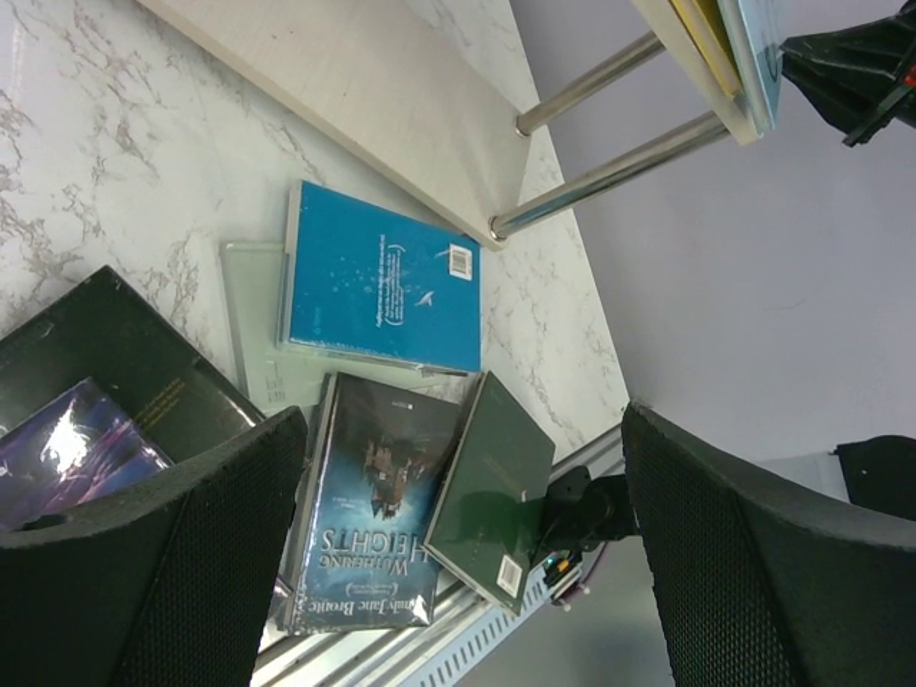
Query: If the image were mistakenly rotated a full 360 degrees, which side of centre would the yellow book @ (710, 36) land on, left or right?
Result: right
Query: If the camera's far clipping plane were pulled steadily inward, which of the cyan book @ (379, 285) or the yellow book @ (710, 36) would get clipped first?
Result: the cyan book
Query: Hauling the cyan book @ (379, 285) over to the yellow book @ (710, 36), which side of the cyan book @ (379, 285) is the trailing side, right or left?
Result: left
Query: If a ripple spread out evenly in all directions from the camera, which object would it pass second, the yellow book @ (710, 36) or the cyan book @ (379, 285)?
Result: the cyan book
